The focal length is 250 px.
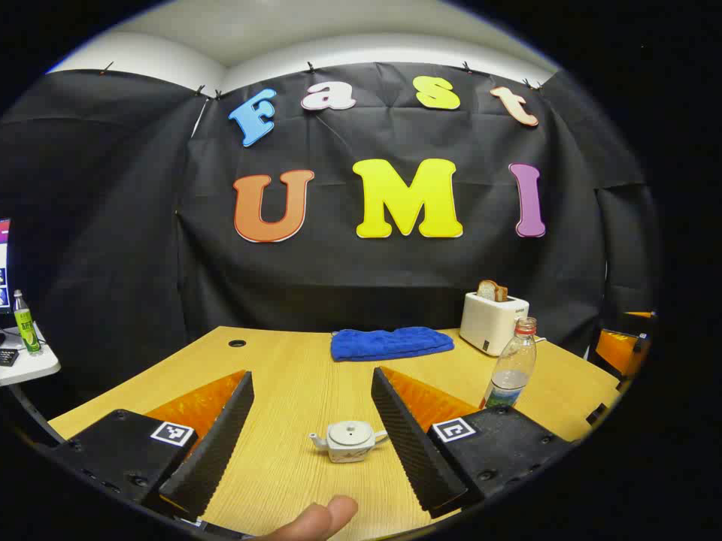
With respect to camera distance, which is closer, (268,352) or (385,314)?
(268,352)

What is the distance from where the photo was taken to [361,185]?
77.0cm

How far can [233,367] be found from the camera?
1.521 feet

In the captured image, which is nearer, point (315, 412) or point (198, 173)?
point (315, 412)

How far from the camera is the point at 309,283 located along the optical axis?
0.766 meters

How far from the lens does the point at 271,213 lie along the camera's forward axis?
2.592 ft

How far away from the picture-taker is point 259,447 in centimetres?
22.9

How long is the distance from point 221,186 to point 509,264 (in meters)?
1.131

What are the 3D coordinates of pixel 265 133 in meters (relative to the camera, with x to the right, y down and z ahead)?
(-0.370, -0.675, 0.814)

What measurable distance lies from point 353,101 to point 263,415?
1172 millimetres

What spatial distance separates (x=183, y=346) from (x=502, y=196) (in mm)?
1369

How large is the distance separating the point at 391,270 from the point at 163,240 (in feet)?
2.784

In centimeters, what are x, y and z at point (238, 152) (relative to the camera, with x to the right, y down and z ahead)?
(-49.8, -58.7, 82.0)

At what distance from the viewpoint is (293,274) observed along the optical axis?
2.521ft

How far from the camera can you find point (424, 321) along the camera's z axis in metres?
0.775

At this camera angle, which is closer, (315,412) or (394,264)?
(315,412)

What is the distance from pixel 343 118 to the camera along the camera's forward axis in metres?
0.768

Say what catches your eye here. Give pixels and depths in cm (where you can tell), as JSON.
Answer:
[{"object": "green bottle", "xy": [25, 324]}, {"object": "little white teapot", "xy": [349, 439], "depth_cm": 21.5}, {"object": "water bottle", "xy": [511, 368]}]
